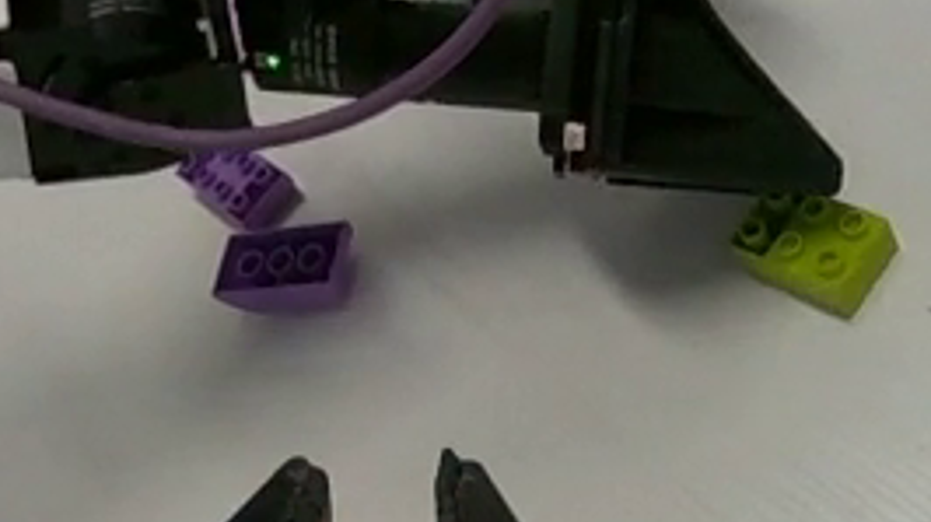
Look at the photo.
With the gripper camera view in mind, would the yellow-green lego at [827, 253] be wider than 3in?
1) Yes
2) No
2
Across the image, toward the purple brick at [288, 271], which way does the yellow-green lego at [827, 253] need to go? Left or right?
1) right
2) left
2
